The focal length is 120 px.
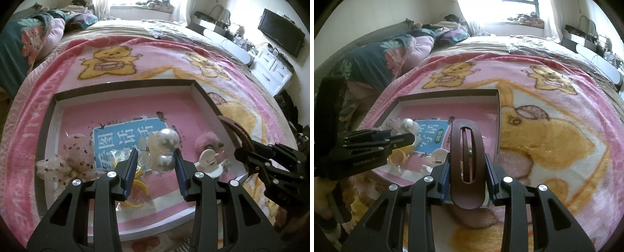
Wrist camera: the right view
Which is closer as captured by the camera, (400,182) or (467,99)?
(400,182)

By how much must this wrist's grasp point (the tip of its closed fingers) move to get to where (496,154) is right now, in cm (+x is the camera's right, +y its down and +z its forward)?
(3.6, -0.1, 2.0)

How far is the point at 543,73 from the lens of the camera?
344mm

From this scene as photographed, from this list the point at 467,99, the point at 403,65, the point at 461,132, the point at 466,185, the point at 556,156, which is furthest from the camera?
the point at 403,65

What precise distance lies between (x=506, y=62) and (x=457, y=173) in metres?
0.495

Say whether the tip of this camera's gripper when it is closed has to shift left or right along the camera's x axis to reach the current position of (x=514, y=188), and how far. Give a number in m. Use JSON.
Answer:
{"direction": "right", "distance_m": 0.028}

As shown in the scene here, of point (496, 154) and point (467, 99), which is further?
point (467, 99)

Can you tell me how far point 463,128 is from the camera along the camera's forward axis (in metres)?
0.131

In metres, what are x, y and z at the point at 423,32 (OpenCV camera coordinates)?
(-0.385, -0.819, 0.729)

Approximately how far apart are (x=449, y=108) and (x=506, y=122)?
0.137 m

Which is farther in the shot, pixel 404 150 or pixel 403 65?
pixel 403 65

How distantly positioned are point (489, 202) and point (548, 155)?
131 mm

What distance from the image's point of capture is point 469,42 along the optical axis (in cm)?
93.8

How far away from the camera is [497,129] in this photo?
205mm

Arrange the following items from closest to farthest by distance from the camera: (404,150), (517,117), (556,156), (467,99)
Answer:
(556,156) < (404,150) < (517,117) < (467,99)

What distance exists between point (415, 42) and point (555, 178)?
0.833 m

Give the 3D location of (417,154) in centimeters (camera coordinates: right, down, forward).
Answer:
(-9.5, 5.1, 20.8)

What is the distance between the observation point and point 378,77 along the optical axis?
37.1cm

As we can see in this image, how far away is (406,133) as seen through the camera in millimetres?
157

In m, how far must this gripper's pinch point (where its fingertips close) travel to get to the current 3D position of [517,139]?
0.115

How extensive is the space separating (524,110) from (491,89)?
0.087 metres

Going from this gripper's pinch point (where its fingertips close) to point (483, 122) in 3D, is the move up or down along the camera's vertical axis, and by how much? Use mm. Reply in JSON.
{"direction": "up", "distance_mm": 45}

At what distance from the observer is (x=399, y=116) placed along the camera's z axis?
30.7 centimetres

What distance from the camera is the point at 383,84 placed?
401mm

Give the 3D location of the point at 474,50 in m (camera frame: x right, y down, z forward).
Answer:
(0.044, -0.532, 0.696)

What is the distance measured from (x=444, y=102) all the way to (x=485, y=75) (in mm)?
186

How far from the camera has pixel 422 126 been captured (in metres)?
0.253
